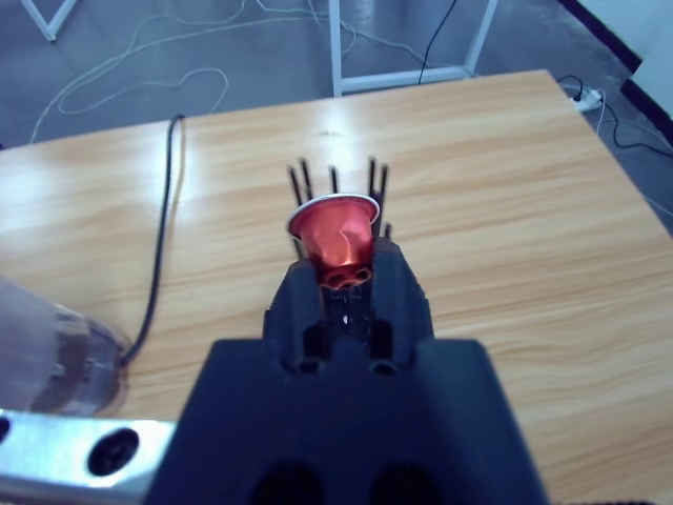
1. Taking depth into account, what's the distance between the small red capsule at x=334, y=235 and the point at x=153, y=299? Answer in a sentence.
The estimated distance from the point at x=153, y=299 to the small red capsule at x=334, y=235 is 0.308 m.
2. Which is the more distant of the small red capsule at x=334, y=235 and the point at x=153, y=299? Answer in a sentence.
Given the small red capsule at x=334, y=235 and the point at x=153, y=299, the farther one from the lens is the point at x=153, y=299.
3. Looking at this photo, what's the depth of the point at x=547, y=287? Answer in a sentence.
The camera sees the point at x=547, y=287 at a depth of 0.332 m.
4. Which object has the greater depth, the point at x=482, y=80 or the point at x=139, y=211? Answer in a sentence.
Between the point at x=482, y=80 and the point at x=139, y=211, the greater distance from the camera belongs to the point at x=482, y=80.
5. Going by depth from the camera, is the point at x=18, y=37 the nearer one relative to the point at x=47, y=240?
Nope
6. Is the camera more than 4 m away from the point at x=143, y=23?
Nope
